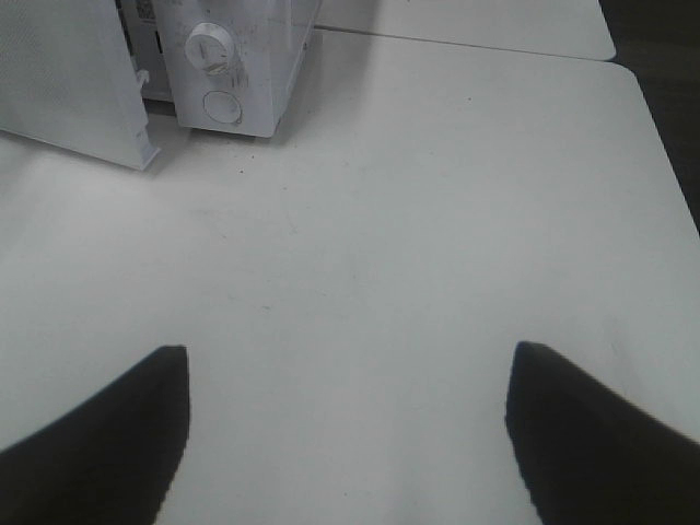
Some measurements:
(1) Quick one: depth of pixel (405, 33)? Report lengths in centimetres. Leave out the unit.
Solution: 71.0
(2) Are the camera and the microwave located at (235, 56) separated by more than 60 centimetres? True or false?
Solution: false
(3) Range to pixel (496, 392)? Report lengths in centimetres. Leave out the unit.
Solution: 38.8
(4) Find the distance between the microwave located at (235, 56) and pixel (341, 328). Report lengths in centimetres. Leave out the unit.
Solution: 24.6
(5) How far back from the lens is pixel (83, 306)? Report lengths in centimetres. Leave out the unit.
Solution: 41.5
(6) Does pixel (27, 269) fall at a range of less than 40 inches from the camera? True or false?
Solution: true
